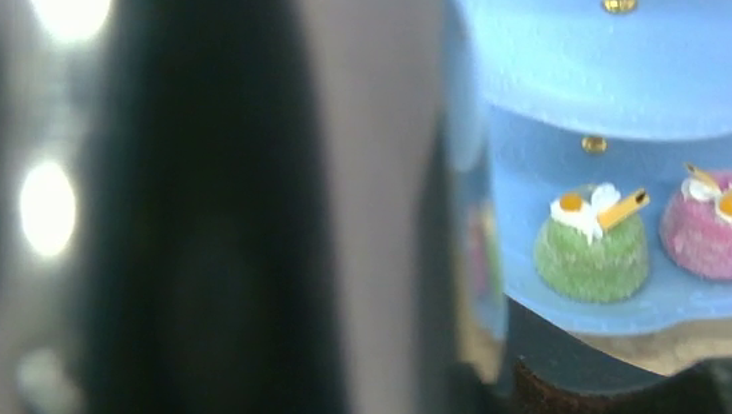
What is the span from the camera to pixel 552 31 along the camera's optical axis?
0.269 m

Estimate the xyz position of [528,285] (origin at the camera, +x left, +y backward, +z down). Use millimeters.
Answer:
(-84, -299, 40)

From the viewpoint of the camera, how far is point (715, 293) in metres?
0.273

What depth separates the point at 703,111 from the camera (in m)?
0.217

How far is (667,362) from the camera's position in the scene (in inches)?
10.63

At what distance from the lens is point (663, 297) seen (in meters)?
0.278

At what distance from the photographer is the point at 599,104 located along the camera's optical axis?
0.228 metres

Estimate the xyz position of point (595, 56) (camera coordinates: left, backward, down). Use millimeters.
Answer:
(-101, -253, -66)

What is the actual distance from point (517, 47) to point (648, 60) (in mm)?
56

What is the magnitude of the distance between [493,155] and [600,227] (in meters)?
0.099

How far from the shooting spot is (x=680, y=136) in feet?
0.661

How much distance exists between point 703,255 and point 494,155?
129 mm

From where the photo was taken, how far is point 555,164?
0.346m

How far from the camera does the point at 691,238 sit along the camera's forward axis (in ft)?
0.905

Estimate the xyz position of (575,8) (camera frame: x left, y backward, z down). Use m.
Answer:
(-0.100, -0.275, -0.095)
